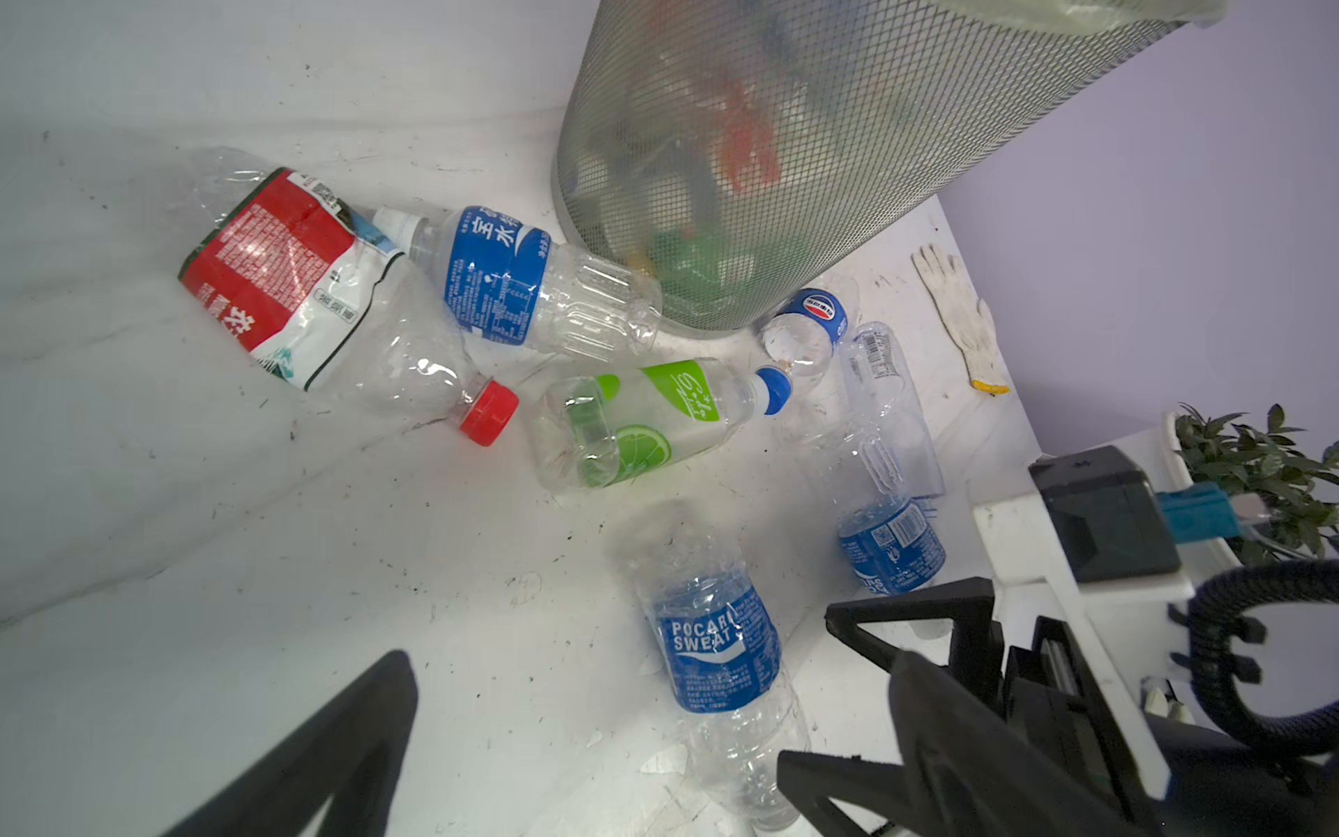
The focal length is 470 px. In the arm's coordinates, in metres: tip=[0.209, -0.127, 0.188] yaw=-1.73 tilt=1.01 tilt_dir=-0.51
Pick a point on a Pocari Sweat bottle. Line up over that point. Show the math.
Pocari Sweat bottle: pixel (718, 652)
Spot straight below the gripper: (481, 672)
Gap right in the picture ≈ 0.101 m
Gap up in the picture ≈ 0.007 m
Picture right, in the arm's axes = (cos(yaw), sin(yaw)) = (cos(-1.73), sin(-1.73)) = (-0.159, -0.987)
Picture up, in the arm's axes = (-sin(yaw), cos(yaw)) = (0.987, -0.159)
Move = gap right × picture right + gap up × picture up = 0.101 × (-0.159, -0.987) + 0.007 × (0.987, -0.159) = (-0.009, -0.101) m
Target = tip + move = (0.209, -0.127) + (-0.009, -0.101) = (0.200, -0.228) m
Distance to move = √((-0.009)² + (-0.101)²) = 0.101 m
Lined up already (within 0.02 m)? 0.101 ≥ 0.02, so no
